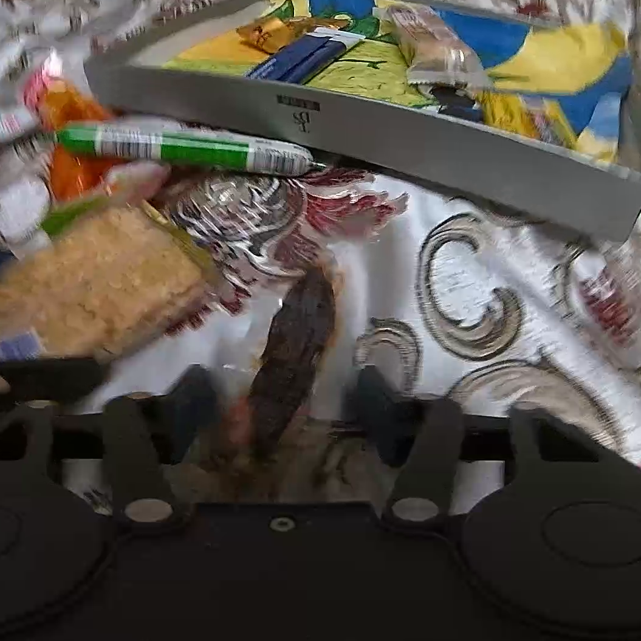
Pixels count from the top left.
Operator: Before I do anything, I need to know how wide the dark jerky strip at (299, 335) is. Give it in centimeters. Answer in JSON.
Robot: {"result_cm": 2.0}
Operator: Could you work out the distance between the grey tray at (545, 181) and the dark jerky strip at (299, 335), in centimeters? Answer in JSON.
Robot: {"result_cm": 12.1}
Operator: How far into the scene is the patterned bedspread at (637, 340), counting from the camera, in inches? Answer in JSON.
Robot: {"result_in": 6.0}
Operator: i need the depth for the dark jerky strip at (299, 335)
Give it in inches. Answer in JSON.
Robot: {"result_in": 6.6}
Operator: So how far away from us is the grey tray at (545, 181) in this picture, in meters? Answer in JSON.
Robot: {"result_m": 0.166}
